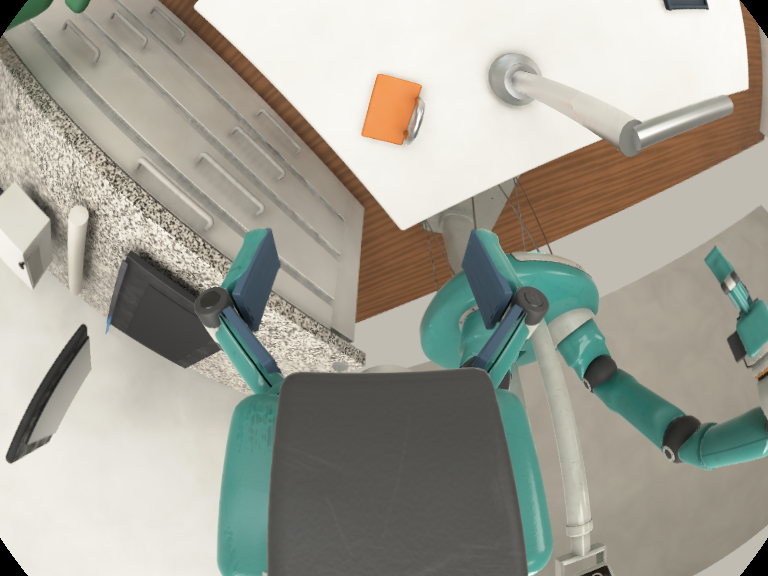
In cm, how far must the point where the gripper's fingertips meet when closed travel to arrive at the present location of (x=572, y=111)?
25.7

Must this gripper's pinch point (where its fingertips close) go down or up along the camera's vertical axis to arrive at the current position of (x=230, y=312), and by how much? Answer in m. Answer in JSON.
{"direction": "down", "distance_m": 0.030}

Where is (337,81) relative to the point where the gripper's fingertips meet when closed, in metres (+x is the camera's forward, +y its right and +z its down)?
(0.197, -0.064, -0.290)

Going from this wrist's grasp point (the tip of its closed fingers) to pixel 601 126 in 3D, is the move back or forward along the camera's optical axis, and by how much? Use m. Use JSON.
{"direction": "forward", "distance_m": 0.023}

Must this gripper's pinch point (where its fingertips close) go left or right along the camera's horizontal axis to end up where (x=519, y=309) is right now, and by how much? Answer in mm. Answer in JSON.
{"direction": "right", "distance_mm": 56}

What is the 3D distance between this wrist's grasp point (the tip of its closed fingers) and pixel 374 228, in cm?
149.4

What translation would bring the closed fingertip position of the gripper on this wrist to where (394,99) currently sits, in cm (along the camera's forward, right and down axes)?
(21.6, 2.2, -26.4)

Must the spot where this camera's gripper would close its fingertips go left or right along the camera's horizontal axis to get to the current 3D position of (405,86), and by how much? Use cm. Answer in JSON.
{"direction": "right", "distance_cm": 3.8}

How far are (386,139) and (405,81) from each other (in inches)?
4.05

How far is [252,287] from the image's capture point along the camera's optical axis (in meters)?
0.103

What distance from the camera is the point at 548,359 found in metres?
0.547

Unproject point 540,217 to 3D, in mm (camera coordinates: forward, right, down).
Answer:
(1493, 975, -439)

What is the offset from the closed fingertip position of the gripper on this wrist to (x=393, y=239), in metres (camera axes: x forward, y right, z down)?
(1.522, 0.064, -0.273)

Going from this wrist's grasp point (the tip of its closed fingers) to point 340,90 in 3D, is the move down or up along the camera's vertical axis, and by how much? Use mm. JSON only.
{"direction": "up", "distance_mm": 280}

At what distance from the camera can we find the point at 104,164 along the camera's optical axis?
318 mm

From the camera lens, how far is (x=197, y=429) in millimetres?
999

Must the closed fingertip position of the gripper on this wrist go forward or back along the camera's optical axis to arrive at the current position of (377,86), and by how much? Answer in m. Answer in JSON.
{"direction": "forward", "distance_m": 0.200}

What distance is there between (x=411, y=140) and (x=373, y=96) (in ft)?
0.314

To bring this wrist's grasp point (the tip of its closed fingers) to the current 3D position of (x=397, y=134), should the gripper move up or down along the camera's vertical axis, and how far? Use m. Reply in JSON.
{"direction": "up", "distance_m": 0.225}

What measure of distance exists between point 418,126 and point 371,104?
93 millimetres
